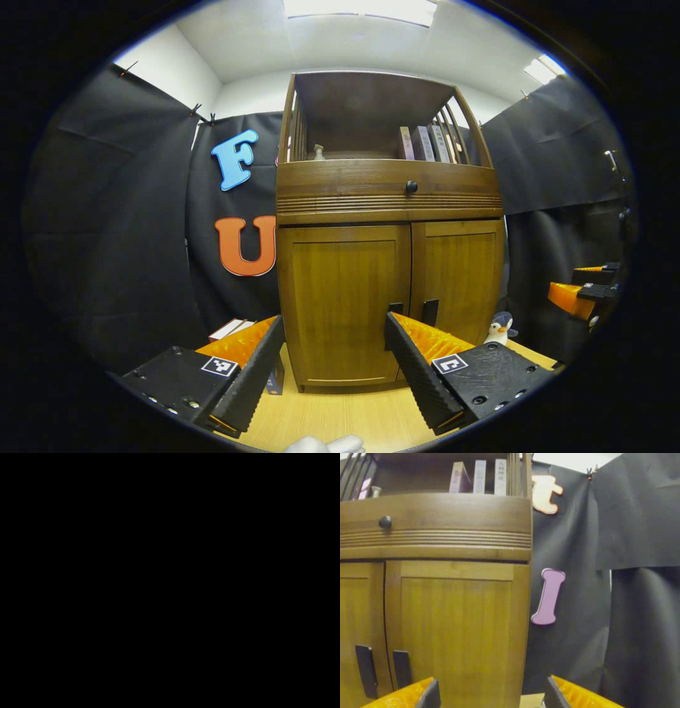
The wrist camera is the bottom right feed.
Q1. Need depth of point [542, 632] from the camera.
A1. 39.9 inches.

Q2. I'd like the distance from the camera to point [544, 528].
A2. 41.6 inches.

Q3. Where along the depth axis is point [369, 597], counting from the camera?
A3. 13.5 inches.

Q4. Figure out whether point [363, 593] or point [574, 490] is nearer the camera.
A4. Point [363, 593].

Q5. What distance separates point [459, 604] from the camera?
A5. 14.8 inches.

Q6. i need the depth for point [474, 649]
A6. 14.9 inches.

